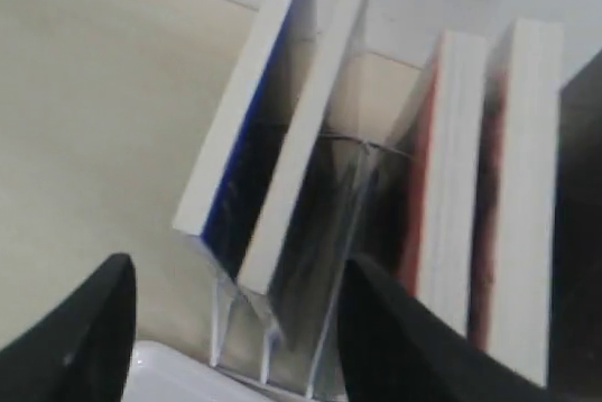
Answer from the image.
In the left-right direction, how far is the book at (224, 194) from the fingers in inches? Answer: Looks like 0.2 in to the left.
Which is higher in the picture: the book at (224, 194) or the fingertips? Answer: In the picture, the book at (224, 194) appears higher than the fingertips.
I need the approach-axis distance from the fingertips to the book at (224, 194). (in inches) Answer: 3.6 in more.
